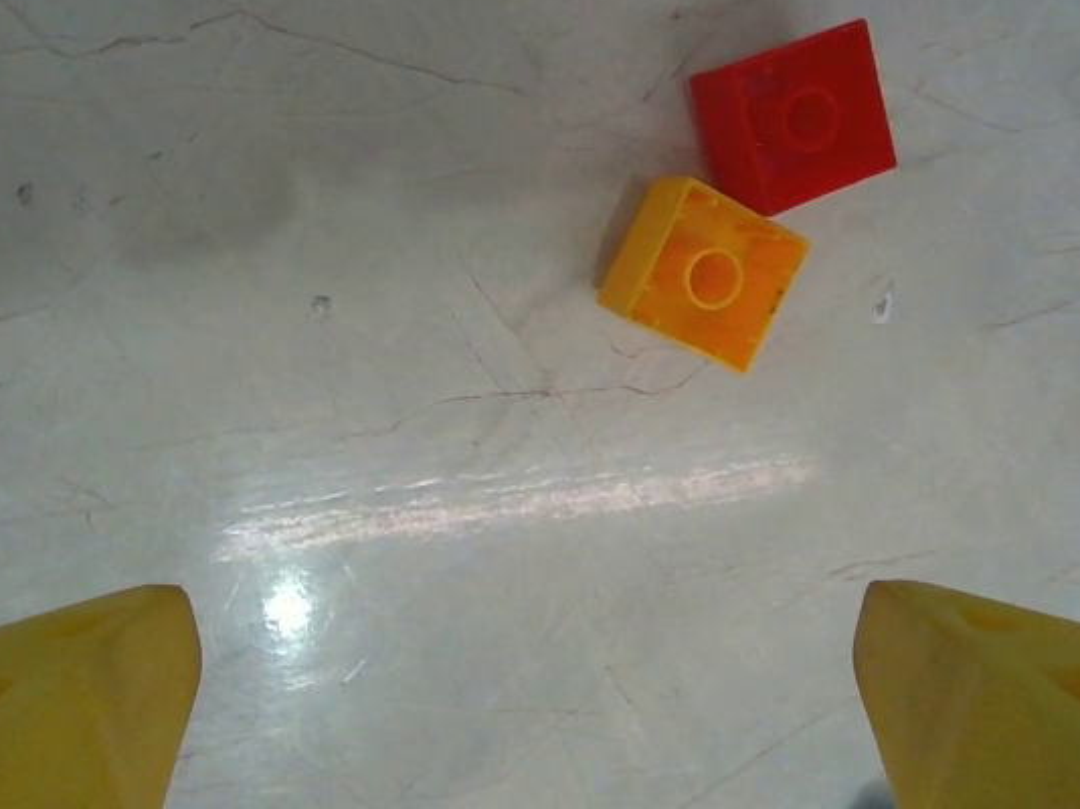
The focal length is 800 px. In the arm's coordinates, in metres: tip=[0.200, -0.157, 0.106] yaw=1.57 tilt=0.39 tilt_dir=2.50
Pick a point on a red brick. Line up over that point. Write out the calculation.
Red brick: pixel (797, 116)
Going straight down, the gripper lands at: (426, 425)
Error right in the picture ~ 0.075 m
Error up in the picture ~ 0.066 m
Picture right, in the arm's axes = (cos(yaw), sin(yaw)) = (cos(1.57), sin(1.57)) = (0.001, 1.000)
Picture up, in the arm's axes = (-sin(yaw), cos(yaw)) = (-1.000, 0.001)
Move = error right * picture right + error up * picture up = 0.075 * (0.001, 1.000) + 0.066 * (-1.000, 0.001) = (-0.066, 0.075) m
Target = tip + move = (0.200, -0.157) + (-0.066, 0.075) = (0.134, -0.082) m
Length of the move = sqrt((-0.066)**2 + 0.075**2) = 0.100 m
Lined up to begin with (within 0.02 m)? 0.100 >= 0.02, so no
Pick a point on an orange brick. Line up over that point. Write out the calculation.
Orange brick: pixel (702, 274)
Going straight down, the gripper lands at: (426, 425)
Error right in the picture ~ 0.056 m
Error up in the picture ~ 0.034 m
Picture right, in the arm's axes = (cos(yaw), sin(yaw)) = (cos(1.57), sin(1.57)) = (0.001, 1.000)
Picture up, in the arm's axes = (-sin(yaw), cos(yaw)) = (-1.000, 0.001)
Move = error right * picture right + error up * picture up = 0.056 * (0.001, 1.000) + 0.034 * (-1.000, 0.001) = (-0.034, 0.056) m
Target = tip + move = (0.200, -0.157) + (-0.034, 0.056) = (0.166, -0.101) m
Length of the move = sqrt((-0.034)**2 + 0.056**2) = 0.066 m
Lined up to begin with (within 0.02 m)? 0.066 >= 0.02, so no
